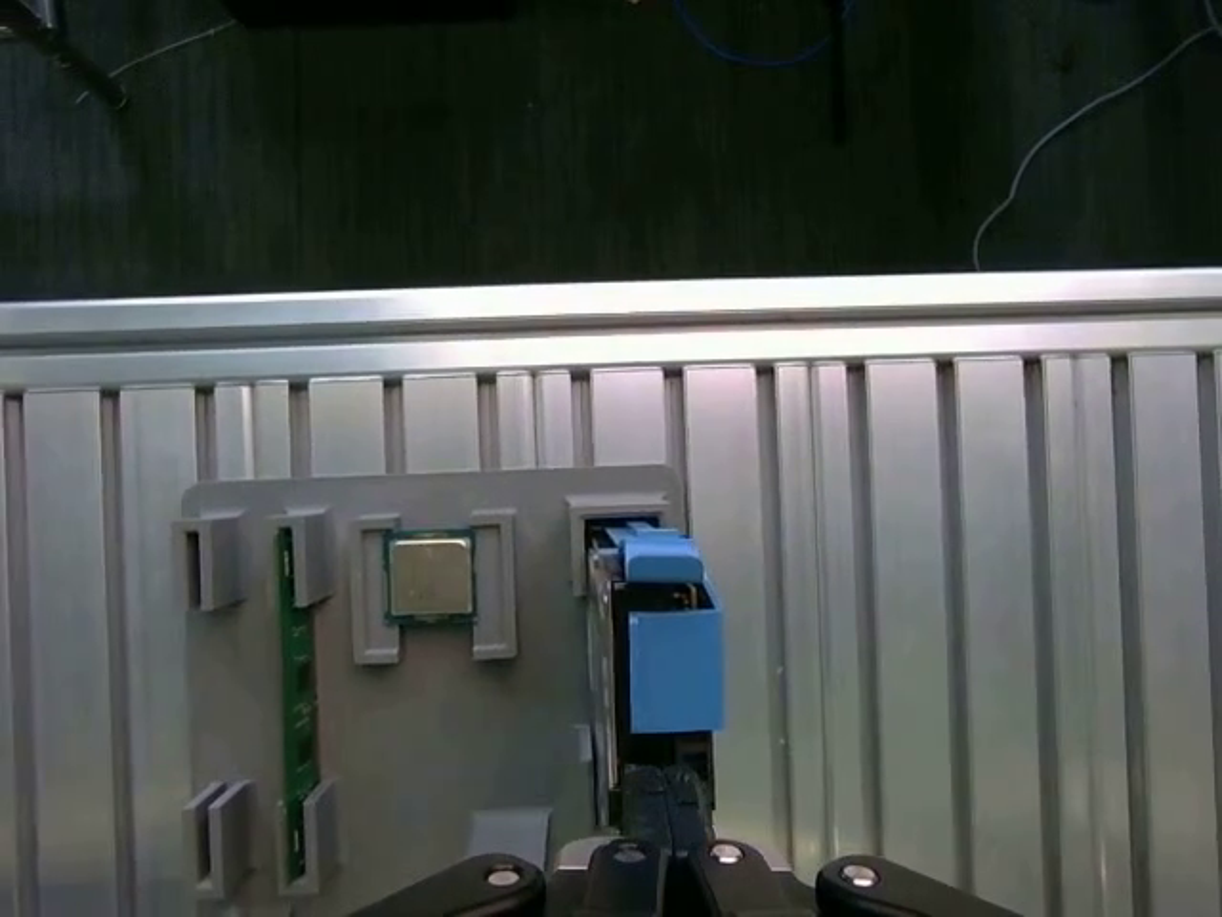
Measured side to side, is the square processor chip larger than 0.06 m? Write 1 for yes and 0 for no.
0
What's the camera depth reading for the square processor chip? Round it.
0.30 m
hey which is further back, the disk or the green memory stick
the green memory stick
